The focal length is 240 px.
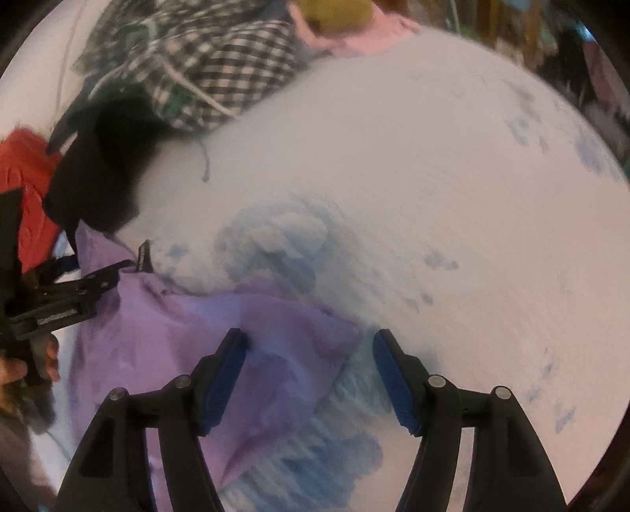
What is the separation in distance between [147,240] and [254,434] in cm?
18.1

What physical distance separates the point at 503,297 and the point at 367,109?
0.598 ft

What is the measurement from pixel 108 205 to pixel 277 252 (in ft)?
0.634

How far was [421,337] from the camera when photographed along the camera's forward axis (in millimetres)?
118

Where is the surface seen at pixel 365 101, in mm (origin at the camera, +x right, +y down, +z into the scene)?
(50, -151, 182)

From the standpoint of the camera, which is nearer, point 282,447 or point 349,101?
point 282,447

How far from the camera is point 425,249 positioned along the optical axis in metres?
0.132

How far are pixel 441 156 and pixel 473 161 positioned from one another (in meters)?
0.028

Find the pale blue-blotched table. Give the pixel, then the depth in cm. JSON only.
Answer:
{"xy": [433, 196], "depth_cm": 14.1}

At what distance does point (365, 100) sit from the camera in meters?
0.183

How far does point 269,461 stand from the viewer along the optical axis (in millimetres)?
111

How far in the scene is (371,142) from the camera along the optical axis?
0.165 metres

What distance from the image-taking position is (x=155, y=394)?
0.064 metres

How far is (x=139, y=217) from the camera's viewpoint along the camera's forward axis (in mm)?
199

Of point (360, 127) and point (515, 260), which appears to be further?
point (360, 127)

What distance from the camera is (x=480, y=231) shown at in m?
0.127

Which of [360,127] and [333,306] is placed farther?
[360,127]

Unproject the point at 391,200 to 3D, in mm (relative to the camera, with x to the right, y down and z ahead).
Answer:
(52, -42, 147)
